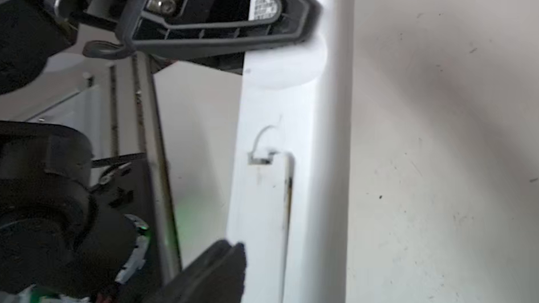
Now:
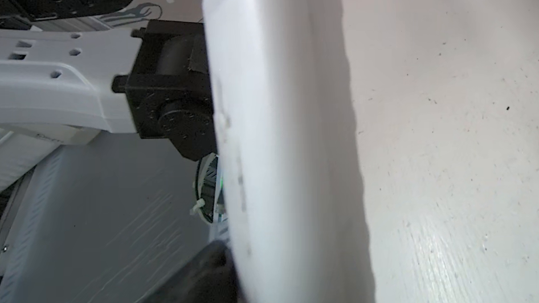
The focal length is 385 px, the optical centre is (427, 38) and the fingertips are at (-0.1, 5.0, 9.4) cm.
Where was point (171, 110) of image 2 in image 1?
[11, 222]
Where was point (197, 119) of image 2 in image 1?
[44, 231]
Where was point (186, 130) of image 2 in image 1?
[23, 247]
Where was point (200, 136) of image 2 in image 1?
[41, 253]
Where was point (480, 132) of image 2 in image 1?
[356, 221]
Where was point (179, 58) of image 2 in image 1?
[28, 161]
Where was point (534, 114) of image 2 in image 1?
[402, 200]
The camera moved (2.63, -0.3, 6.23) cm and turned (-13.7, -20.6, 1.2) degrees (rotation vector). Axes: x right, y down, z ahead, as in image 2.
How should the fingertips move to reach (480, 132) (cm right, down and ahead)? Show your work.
Match in image 1: (356, 221)
Lens distortion: small
Without the rotation = (356, 221) rotated by (13.7, 20.6, -1.2) degrees = (499, 117)
Shift in x = 499 − 480 = 19 px
Pixels from centre = 499 − 427 = 72 px
Depth = (focal length × move right − pixels from centre × move ahead) ÷ shift = (385 × 2.63 − 72 × 6.23) ÷ 19 = (1012.55 − 448.56) ÷ 19 = 563.99 ÷ 19 = 29.7 cm
Right of the camera ≈ 4.1 cm
Down from the camera ≈ 6.7 cm
From the fingertips = (right, down, depth) − fingertips = (4.1, 6.7, 29.7) − (-0.1, 5.0, 9.4) = (4.2, 1.7, 20.3) cm
Would closing now pinch that exact spot? no
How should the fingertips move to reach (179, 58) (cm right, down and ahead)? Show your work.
Match in image 1: (28, 161)
Lens distortion: small
Without the rotation = (28, 161) rotated by (13.7, 20.6, -1.2) degrees = (254, 53)
Shift in x = 254 − 179 = 75 px
Pixels from centre = 254 − 427 = -173 px
Depth = (focal length × move right − pixels from centre × move ahead) ÷ shift = (385 × 2.63 − (-173) × 6.23) ÷ 75 = (1012.55 − (-1077.79)) ÷ 75 = 2090.34 ÷ 75 = 27.9 cm
Right of the camera ≈ -18.0 cm
Down from the camera ≈ 1.3 cm
From the fingertips = (right, down, depth) − fingertips = (-18.0, 1.3, 27.9) − (-0.1, 5.0, 9.4) = (-17.9, -3.7, 18.5) cm
Would closing now pinch that exact spot? no
